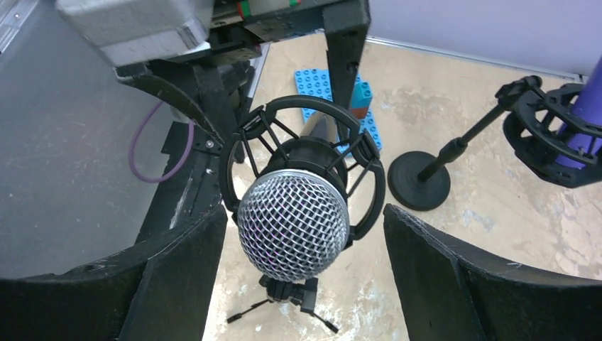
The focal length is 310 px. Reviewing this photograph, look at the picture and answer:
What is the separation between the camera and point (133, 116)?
1.849 ft

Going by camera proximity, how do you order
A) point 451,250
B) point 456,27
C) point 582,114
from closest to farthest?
point 451,250 → point 582,114 → point 456,27

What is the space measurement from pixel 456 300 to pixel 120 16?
0.428ft

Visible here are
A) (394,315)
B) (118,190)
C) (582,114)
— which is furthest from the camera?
(118,190)

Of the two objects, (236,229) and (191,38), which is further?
(236,229)

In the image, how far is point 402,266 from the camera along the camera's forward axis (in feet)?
0.388

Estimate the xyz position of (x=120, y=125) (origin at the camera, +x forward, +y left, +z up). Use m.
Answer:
(0.556, 0.339, 0.090)

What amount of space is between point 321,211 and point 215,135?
12.9cm

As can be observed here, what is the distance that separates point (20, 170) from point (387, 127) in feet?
2.123

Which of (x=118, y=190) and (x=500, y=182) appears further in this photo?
(x=500, y=182)

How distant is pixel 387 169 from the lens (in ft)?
1.824

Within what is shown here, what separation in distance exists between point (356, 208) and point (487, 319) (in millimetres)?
463

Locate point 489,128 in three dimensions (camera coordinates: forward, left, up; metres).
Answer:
(0.598, -0.357, 0.091)

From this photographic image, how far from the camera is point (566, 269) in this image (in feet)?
1.654

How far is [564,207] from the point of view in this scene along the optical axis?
1.782 feet

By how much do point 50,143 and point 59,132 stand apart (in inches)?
0.93

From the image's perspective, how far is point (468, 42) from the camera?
0.679 meters

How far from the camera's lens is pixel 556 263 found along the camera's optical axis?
1.662 ft

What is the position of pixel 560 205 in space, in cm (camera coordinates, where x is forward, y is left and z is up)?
(54.4, -45.4, -5.5)

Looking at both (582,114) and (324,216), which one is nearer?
(324,216)

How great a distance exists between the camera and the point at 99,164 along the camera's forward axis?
52.7 centimetres

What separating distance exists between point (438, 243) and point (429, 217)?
1.528 feet

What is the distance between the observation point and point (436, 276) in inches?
3.55
